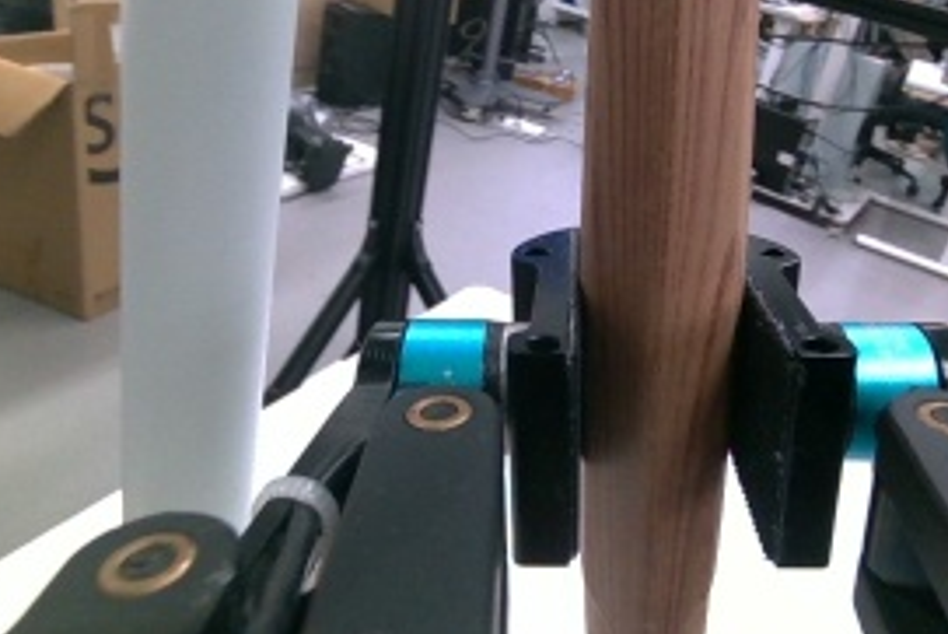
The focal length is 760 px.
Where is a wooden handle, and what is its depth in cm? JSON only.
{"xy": [673, 26], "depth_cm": 7.8}
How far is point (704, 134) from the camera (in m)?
0.08
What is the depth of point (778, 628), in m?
0.49
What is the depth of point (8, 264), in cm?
159.6
